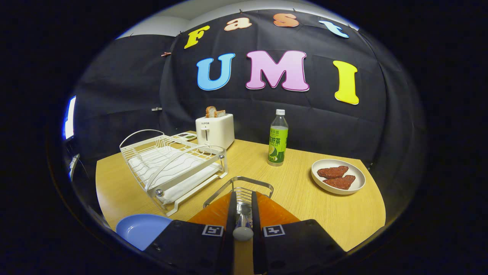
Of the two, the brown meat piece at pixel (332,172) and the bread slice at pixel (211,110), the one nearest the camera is the brown meat piece.
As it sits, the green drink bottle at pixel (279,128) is 21 centimetres tall.
